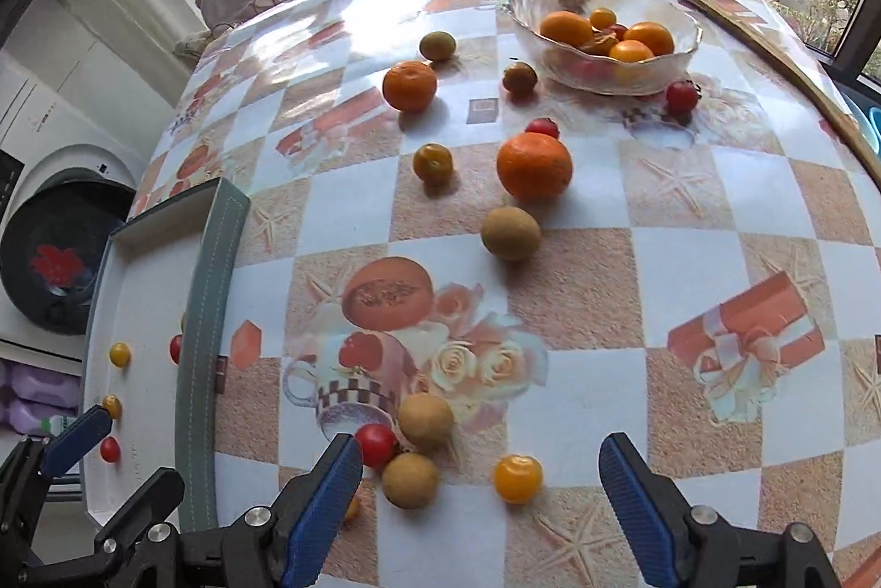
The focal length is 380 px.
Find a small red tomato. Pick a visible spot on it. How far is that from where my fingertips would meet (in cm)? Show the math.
Where the fingertips would meet: pixel (482, 445), depth ~ 12.9 cm
Small red tomato: pixel (378, 441), depth ~ 16.3 cm
Forward = object depth - fingertip depth = 16.3 - 12.9 = 3.4 cm
Right of the fingertips ~ -4.7 cm
Down from the fingertips ~ 0.9 cm
Total distance = sqrt(forward**2 + right**2 + down**2) = sqrt(3.4**2 + (-4.7)**2 + 0.9**2) = 5.9 cm
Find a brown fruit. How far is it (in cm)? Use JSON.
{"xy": [412, 477], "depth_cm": 15.1}
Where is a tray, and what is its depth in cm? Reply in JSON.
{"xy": [167, 264], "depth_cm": 23.8}
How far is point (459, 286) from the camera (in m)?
0.188
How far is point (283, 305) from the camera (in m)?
0.206
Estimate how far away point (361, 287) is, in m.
0.198
